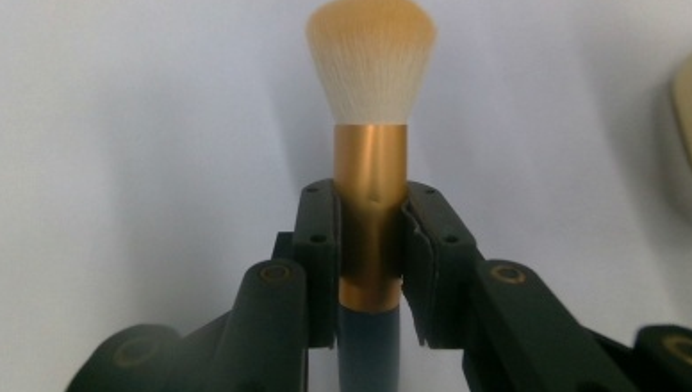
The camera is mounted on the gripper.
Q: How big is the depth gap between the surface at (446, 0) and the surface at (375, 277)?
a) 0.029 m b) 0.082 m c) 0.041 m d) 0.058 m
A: b
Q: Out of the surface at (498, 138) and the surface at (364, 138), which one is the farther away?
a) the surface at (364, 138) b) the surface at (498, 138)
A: b
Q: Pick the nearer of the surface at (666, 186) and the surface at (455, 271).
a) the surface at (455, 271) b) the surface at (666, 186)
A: a
